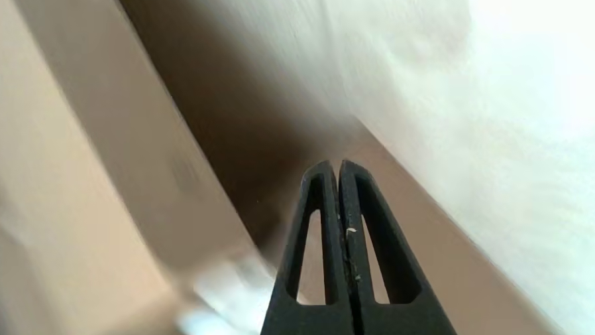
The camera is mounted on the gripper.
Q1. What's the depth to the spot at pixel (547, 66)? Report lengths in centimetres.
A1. 19.9

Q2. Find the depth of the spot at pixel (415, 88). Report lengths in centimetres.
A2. 23.1

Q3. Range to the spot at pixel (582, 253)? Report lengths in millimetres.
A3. 251

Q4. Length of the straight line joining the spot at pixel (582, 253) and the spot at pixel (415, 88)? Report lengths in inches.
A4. 5.7

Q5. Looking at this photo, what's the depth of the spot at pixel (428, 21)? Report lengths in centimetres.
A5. 20.5

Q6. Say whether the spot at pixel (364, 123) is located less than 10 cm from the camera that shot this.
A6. no

